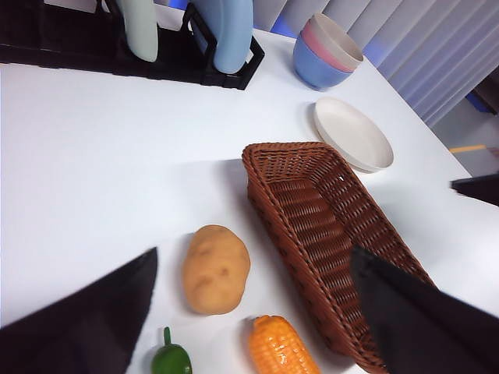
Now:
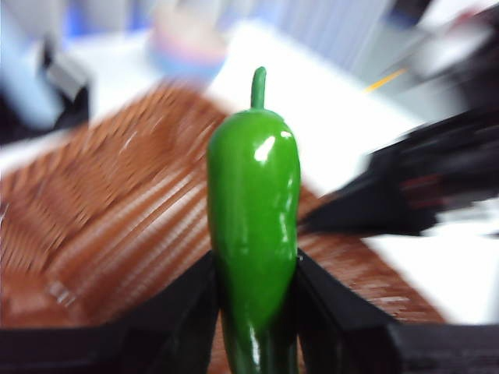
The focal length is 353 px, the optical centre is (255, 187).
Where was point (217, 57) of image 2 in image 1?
[347, 73]
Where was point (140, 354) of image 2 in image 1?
on the gripper
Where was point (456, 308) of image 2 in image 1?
hidden
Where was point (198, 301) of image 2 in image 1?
on the gripper
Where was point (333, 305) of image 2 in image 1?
on the gripper
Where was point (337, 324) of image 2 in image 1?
on the gripper
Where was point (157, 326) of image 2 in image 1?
on the gripper
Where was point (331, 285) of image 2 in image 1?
on the gripper
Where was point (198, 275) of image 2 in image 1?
on the gripper
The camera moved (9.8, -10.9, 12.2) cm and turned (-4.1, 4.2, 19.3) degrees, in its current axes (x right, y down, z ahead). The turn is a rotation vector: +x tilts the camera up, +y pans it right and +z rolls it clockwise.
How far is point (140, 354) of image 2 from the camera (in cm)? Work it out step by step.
Match in image 1: it moves with the camera, so can't triangulate
Estimated depth ≈ 6.1 cm
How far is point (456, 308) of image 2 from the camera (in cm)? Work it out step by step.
Match in image 1: hidden, so can't triangulate
Estimated depth ≈ 44.6 cm
